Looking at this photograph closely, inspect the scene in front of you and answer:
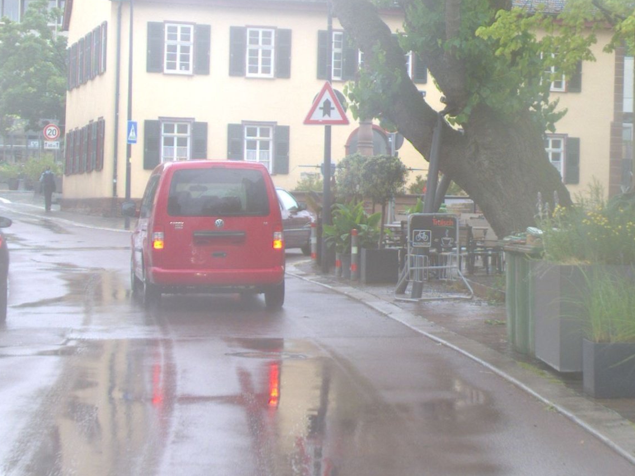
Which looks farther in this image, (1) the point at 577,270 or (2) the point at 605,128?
(2) the point at 605,128

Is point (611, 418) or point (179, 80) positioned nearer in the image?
point (611, 418)

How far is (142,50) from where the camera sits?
60377mm

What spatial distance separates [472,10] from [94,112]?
4600 centimetres

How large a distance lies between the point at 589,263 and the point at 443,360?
8.34 feet

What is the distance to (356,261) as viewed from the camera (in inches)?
1186

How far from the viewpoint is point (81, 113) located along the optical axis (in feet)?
261

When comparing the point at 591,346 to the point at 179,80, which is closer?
the point at 591,346

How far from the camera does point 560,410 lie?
522 inches

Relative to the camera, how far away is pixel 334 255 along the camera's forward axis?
32850mm

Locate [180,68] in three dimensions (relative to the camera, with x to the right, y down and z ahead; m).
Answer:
(-4.33, -5.30, 60.63)

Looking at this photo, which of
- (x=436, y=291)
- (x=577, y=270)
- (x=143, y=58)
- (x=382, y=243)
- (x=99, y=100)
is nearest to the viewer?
(x=577, y=270)

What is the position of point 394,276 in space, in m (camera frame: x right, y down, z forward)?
(1.15, 0.57, 28.44)

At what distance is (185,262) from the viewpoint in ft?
75.2

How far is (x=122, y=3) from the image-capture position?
201 feet

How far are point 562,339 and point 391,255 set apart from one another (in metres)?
12.9

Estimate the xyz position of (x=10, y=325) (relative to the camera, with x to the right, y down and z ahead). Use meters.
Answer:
(-3.33, 0.95, 20.94)

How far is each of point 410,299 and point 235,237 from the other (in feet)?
9.07

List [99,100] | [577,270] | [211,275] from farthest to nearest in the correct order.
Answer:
[99,100], [211,275], [577,270]

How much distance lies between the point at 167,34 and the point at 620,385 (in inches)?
1889

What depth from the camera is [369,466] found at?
31.7m

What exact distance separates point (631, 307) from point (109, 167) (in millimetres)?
50364

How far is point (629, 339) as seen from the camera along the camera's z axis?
13.7 metres
